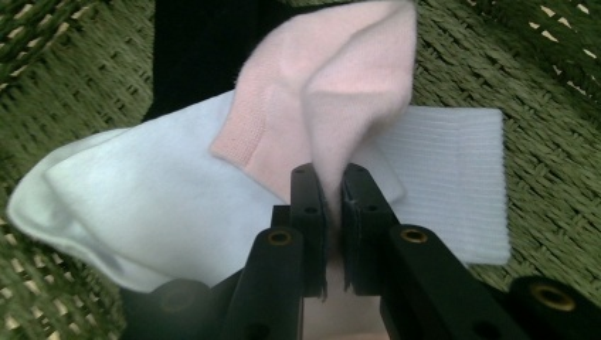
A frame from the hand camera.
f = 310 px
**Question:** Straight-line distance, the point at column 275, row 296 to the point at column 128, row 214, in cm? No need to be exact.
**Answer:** 11

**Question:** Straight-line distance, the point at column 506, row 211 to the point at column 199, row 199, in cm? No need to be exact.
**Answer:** 13

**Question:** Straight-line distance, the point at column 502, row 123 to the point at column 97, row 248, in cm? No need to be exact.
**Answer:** 20

